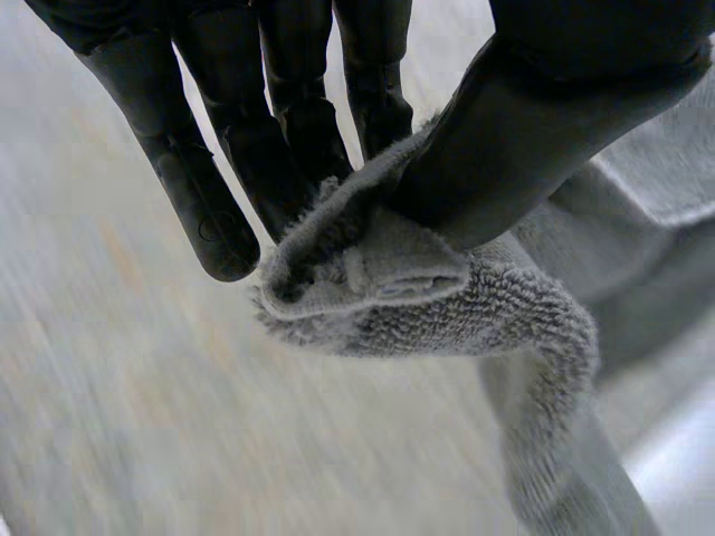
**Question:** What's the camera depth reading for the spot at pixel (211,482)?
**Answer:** 50.1 centimeters

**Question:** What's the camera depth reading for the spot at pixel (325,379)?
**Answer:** 55.3 centimeters

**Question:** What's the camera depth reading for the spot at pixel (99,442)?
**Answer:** 49.1 centimeters

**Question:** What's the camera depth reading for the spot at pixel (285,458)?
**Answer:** 52.3 centimeters

